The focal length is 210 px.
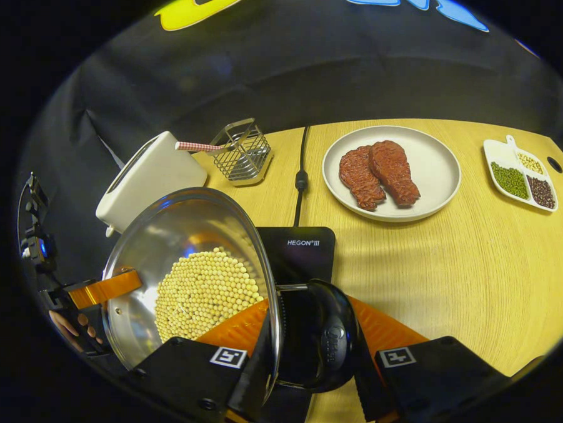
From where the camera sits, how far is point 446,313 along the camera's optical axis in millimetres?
128

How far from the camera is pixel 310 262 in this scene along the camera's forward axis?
18.4 centimetres

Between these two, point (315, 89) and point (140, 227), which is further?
point (315, 89)

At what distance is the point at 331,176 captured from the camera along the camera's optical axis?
0.283 meters

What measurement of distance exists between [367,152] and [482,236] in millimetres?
223

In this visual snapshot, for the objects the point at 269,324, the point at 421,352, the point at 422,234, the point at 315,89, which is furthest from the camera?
the point at 315,89

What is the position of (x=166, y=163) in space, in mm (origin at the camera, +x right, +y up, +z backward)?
(-229, 107, -338)

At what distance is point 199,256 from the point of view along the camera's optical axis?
22.9 cm

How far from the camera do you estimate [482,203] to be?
17.1 cm

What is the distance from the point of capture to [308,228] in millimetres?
210

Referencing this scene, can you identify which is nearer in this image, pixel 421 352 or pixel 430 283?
pixel 421 352

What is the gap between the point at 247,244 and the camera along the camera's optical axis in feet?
0.594

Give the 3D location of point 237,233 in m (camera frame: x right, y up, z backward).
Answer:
(-0.042, -0.023, -0.186)

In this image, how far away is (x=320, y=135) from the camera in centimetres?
39.8

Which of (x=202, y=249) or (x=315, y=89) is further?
(x=315, y=89)

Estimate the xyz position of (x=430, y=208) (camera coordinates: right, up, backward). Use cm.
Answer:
(18.6, 0.5, -20.2)

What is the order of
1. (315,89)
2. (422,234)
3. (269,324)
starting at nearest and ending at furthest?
(269,324), (422,234), (315,89)

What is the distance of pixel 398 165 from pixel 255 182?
240 mm

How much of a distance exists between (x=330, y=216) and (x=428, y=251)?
13.9 centimetres

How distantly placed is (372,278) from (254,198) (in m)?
0.237

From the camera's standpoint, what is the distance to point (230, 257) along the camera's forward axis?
0.211 metres

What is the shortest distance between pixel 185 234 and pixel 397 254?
0.256 meters

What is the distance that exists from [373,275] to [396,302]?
0.044 metres
